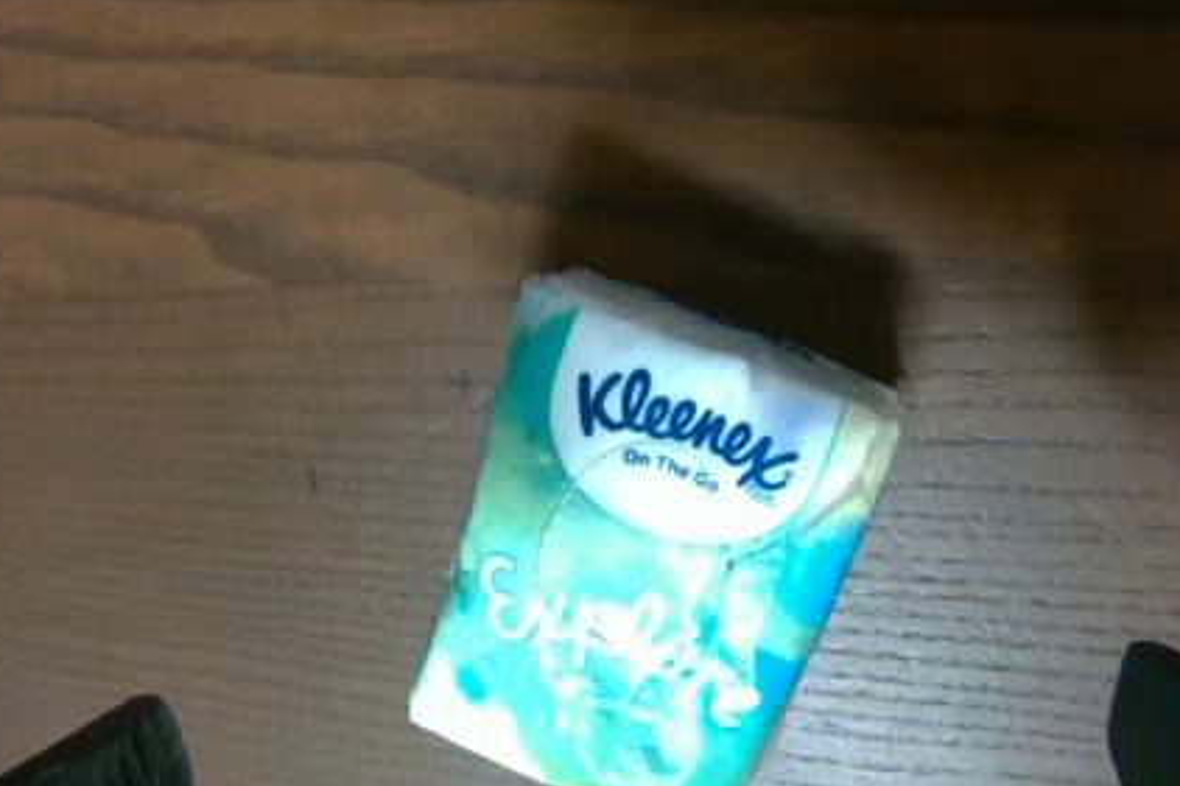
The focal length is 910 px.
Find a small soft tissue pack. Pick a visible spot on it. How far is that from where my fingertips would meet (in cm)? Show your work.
Where the fingertips would meet: at (619, 754), depth ≈ 9.5 cm
Small soft tissue pack: at (689, 443), depth ≈ 11.2 cm
Forward = object depth - fingertip depth = 11.2 - 9.5 = 1.7 cm
Right of the fingertips ≈ 0.9 cm
Down from the fingertips ≈ -3.2 cm
Distance = √(forward² + right² + down²) = √(1.7² + 0.9² + (-3.2)²) = 3.7 cm
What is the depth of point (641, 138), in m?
0.135
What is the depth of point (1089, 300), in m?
0.124
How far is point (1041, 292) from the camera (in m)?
0.125
